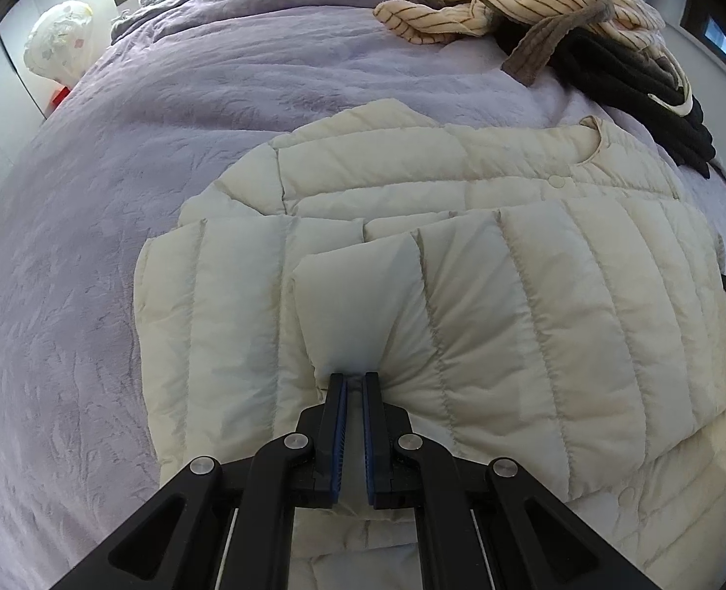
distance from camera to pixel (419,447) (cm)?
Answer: 7.3 cm
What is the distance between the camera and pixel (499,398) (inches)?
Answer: 3.8 in
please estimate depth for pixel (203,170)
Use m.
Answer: 0.203 m
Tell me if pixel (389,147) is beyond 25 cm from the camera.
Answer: no
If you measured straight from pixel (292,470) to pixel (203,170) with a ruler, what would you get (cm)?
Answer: 22.6 cm
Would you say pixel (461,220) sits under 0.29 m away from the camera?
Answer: yes
